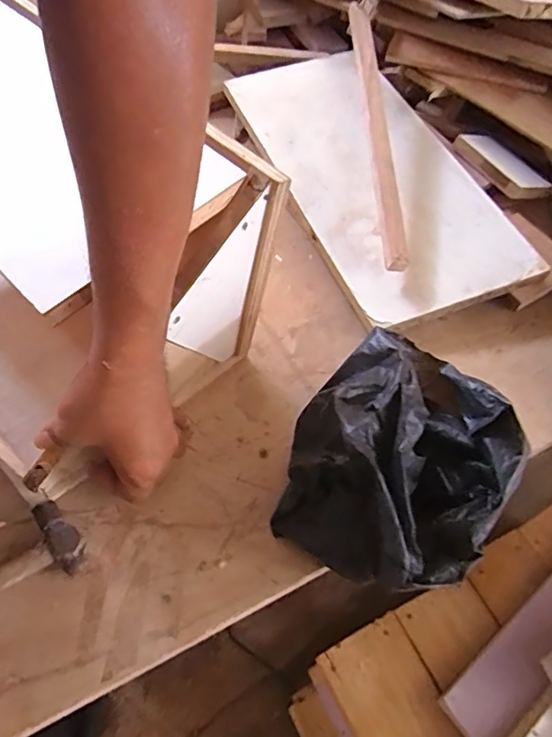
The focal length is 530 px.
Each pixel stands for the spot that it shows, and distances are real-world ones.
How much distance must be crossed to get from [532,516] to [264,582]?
381 mm

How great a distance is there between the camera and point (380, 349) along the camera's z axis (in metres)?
0.438

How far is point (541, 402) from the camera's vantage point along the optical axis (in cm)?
53.0

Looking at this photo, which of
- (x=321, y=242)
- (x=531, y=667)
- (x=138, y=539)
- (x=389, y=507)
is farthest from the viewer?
(x=321, y=242)

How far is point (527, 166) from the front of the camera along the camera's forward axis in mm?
706

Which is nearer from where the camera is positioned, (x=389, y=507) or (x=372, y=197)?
(x=389, y=507)

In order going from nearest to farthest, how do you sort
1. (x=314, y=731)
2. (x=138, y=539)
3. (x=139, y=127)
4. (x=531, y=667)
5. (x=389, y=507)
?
(x=139, y=127), (x=389, y=507), (x=138, y=539), (x=531, y=667), (x=314, y=731)

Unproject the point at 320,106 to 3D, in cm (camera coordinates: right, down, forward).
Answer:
(6.2, -36.5, 73.4)

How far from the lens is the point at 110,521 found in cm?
43.4

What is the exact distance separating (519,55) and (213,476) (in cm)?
70.1

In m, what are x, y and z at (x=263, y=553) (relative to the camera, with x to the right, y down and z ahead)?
(-0.010, 0.151, 0.430)

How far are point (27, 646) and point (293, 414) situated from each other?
0.919ft

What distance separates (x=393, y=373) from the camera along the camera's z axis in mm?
420

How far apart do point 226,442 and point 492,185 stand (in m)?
0.475

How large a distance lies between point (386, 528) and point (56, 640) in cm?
25.2

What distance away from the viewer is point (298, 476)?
43.6cm

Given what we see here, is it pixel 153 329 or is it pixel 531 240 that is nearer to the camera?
pixel 153 329

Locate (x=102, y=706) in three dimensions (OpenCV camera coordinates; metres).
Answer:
(-0.324, 0.632, 0.985)

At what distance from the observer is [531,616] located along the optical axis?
52.1 cm

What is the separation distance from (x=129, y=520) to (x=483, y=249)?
0.469 m

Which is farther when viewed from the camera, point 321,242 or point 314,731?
point 314,731

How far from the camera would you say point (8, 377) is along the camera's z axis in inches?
19.56

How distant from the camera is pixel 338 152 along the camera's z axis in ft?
2.230
